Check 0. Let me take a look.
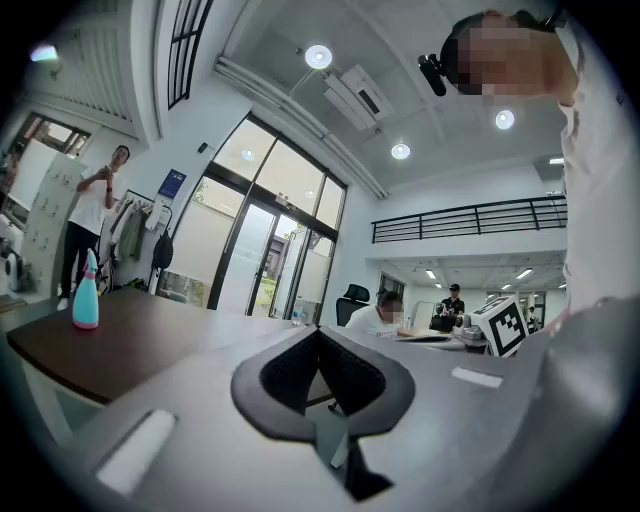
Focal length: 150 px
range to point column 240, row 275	2.6 metres
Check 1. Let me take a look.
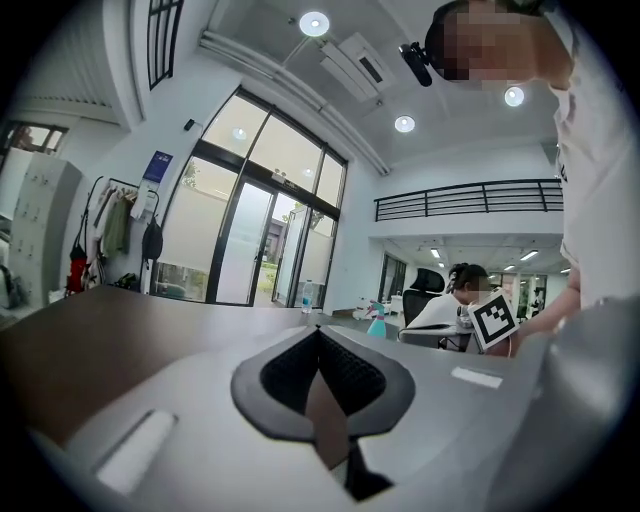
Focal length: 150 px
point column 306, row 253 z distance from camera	3.4 metres
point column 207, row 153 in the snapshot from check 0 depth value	1.9 metres
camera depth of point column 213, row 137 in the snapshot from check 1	1.9 metres
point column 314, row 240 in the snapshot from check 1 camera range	3.5 metres
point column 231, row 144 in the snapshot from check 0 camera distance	2.4 metres
